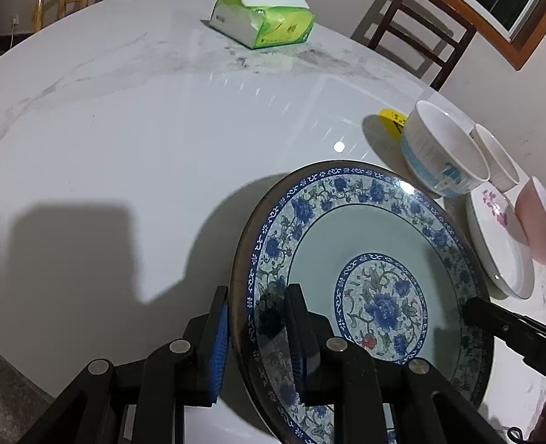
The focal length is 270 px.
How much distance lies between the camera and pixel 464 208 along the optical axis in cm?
28.8

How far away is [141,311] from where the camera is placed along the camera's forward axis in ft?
0.424

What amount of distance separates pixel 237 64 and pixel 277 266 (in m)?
0.260

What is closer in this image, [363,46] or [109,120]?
[109,120]

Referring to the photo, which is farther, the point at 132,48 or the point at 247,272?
the point at 132,48

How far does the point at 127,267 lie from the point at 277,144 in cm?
15.3

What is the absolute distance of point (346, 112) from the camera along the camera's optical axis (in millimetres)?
297

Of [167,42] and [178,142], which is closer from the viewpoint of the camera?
[178,142]

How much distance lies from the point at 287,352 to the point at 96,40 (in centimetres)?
40.6

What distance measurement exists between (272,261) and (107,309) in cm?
9.3

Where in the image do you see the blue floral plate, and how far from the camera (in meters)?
[373, 276], 0.160 meters

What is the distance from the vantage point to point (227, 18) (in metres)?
0.301

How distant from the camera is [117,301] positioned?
0.416 ft

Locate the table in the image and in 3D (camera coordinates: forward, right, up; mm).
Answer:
(106,136), at (178, -129, 68)

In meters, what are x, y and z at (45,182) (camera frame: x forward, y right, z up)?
(0.142, -0.159, 0.029)

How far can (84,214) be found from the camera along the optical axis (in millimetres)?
144

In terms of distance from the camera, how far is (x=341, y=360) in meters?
0.070

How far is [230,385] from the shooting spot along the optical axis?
0.123 metres

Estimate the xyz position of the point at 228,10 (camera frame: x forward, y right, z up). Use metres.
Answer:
(0.292, -0.058, 0.292)
